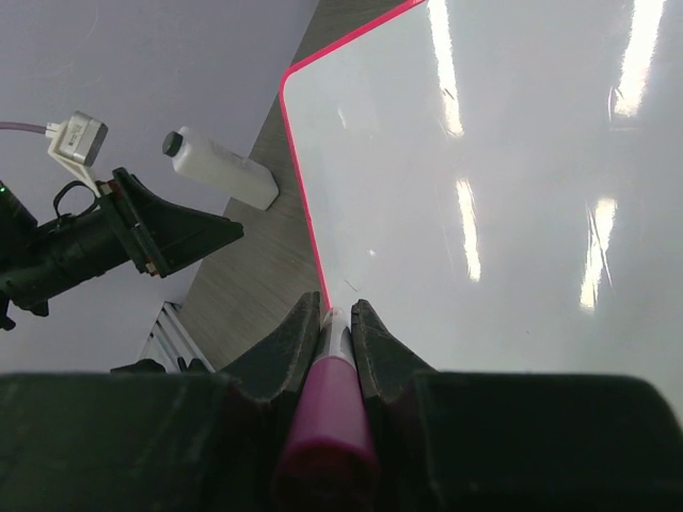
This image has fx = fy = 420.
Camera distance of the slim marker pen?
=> Approximately 2.7 in
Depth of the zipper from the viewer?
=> I can't spot any zipper.
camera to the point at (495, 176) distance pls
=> Approximately 11.0 in
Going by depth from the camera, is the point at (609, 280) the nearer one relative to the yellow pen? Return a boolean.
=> There isn't a yellow pen in this view.
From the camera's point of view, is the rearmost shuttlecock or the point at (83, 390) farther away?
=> I'd need a view that shows the rearmost shuttlecock, and this one doesn't.
